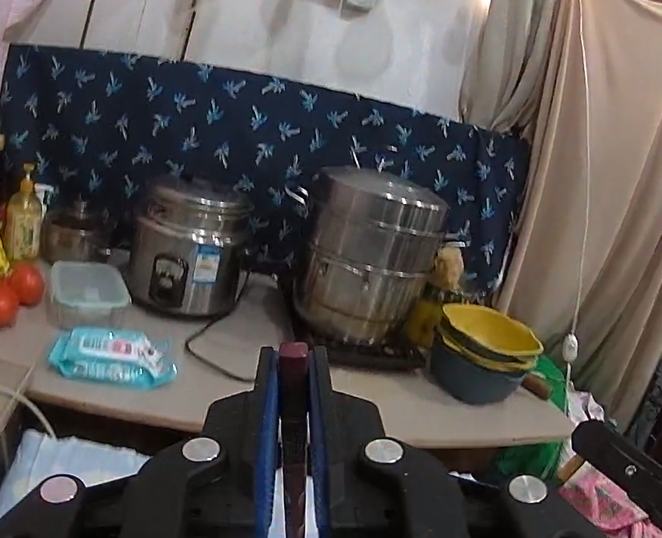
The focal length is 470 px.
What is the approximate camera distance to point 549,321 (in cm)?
127.6

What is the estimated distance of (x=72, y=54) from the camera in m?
0.909

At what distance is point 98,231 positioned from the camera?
38.08 inches

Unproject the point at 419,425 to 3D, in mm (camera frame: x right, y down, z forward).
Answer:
(159, 278, 786)

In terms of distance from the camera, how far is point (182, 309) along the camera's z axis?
2.902ft

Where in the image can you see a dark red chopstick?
(294, 504)

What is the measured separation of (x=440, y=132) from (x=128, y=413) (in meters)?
1.004

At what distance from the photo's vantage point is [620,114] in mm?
1090

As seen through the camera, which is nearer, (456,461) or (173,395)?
(173,395)

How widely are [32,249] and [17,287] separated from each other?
0.616 ft

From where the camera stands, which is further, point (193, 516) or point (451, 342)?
point (451, 342)

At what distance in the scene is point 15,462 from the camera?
0.444 metres

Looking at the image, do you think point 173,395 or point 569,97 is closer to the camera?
point 173,395

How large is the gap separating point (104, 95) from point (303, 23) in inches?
21.80

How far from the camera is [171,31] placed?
3.419ft

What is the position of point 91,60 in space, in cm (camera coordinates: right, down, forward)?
(-57.0, -49.7, 92.7)

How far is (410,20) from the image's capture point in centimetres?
117.9

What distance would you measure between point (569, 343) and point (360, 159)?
67.9 centimetres
